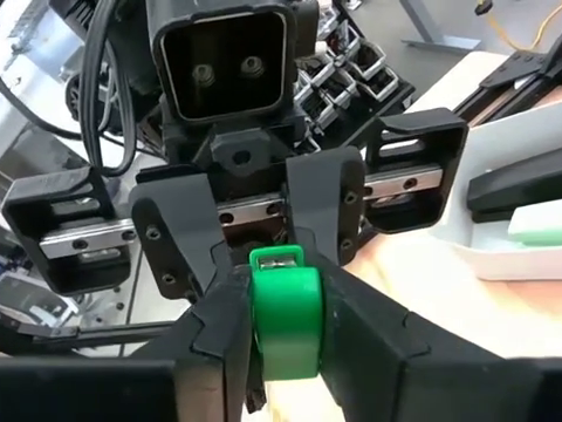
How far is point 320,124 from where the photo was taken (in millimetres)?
2059

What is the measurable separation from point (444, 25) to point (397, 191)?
2.490m

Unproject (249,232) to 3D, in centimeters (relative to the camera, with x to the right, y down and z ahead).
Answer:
(-1.4, 1.0, 17.1)

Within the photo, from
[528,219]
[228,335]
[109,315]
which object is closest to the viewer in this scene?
[228,335]

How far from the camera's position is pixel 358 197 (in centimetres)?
15.0

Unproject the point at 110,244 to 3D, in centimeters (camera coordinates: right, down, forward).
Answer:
(-7.1, 1.4, 15.3)

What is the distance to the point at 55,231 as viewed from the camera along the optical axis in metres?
0.149

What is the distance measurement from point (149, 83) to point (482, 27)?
2244 millimetres

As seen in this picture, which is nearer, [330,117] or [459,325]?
[459,325]

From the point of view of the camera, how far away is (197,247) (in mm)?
128

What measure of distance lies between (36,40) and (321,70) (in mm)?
3595

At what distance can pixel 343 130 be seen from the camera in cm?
212.0

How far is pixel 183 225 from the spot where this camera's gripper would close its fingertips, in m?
0.042

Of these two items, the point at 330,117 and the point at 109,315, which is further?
the point at 109,315

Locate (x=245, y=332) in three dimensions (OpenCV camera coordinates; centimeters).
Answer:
(-0.8, 2.6, 8.1)

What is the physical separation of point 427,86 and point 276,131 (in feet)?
6.949

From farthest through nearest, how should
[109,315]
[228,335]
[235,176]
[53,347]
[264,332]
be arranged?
[109,315] → [53,347] → [235,176] → [264,332] → [228,335]

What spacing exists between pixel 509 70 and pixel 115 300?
138.52 inches

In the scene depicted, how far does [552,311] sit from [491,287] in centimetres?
5.2

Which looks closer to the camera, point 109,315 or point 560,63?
point 560,63

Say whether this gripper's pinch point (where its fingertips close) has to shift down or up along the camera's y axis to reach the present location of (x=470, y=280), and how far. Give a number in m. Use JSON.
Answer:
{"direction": "down", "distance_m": 0.050}

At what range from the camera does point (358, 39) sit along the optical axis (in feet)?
6.364

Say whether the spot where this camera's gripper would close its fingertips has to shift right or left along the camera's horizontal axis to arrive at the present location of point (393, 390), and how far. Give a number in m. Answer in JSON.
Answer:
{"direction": "right", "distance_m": 0.018}

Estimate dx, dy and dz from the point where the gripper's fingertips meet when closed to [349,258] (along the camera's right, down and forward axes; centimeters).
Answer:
(2.8, 0.1, 5.2)

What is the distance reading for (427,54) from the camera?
88.10 inches

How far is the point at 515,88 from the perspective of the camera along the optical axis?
48.2 centimetres

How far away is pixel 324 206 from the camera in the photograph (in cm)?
13.7
